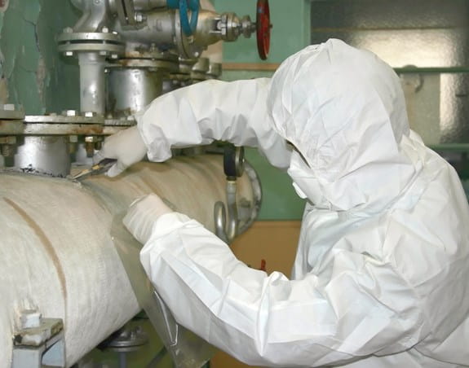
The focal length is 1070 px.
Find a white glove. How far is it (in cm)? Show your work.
Pixel: (122, 150)
Edges: (95, 163), (141, 136)
Span in the image = sqrt((141 - 95)^2 + (163 - 136)^2) = 53 px
True span: about 11.0 cm
Depth = focal length * true span / span in the image = 1070 * 11.0 / 53 = 222.1 cm
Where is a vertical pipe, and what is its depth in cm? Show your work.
Pixel: (92, 82)
Edges: (90, 52), (94, 111)
Span in the image = sqrt((94 - 90)^2 + (111 - 52)^2) = 59 px
True span: about 13.0 cm
Depth = focal length * true span / span in the image = 1070 * 13.0 / 59 = 235.8 cm
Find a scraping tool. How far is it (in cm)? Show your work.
Pixel: (95, 169)
Edges: (72, 178), (117, 160)
Span in the image = sqrt((117 - 72)^2 + (178 - 160)^2) = 48 px
True span: about 9.7 cm
Depth = focal length * true span / span in the image = 1070 * 9.7 / 48 = 216.2 cm
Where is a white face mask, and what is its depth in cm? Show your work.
Pixel: (305, 181)
Edges: (291, 154), (321, 206)
Span in the image = sqrt((321 - 291)^2 + (206 - 154)^2) = 60 px
True span: about 11.7 cm
Depth = focal length * true span / span in the image = 1070 * 11.7 / 60 = 208.7 cm
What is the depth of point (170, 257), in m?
1.939
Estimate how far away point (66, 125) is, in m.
1.995
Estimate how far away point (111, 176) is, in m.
2.157
